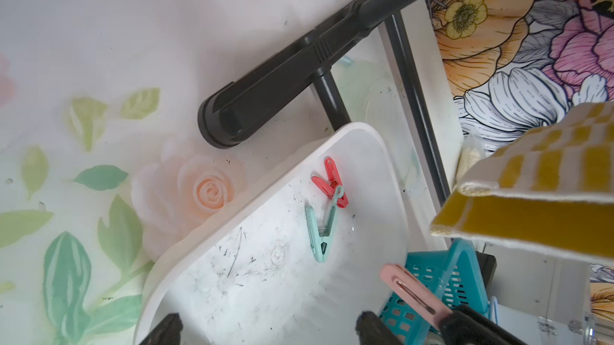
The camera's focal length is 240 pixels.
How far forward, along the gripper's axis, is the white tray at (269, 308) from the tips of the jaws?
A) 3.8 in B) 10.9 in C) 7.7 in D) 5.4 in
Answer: A
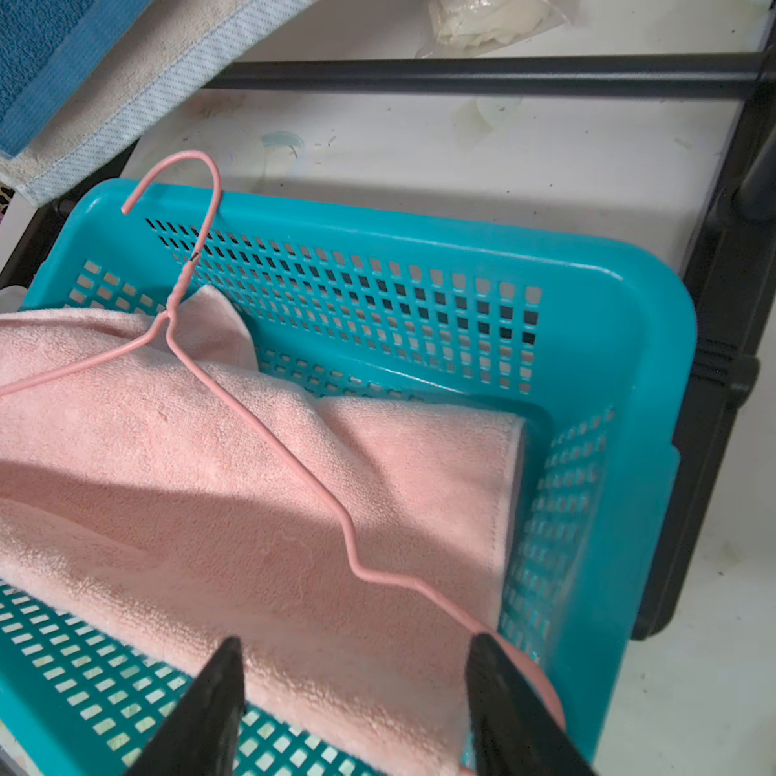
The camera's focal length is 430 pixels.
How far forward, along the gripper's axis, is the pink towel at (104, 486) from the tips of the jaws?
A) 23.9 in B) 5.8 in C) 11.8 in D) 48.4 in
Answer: B
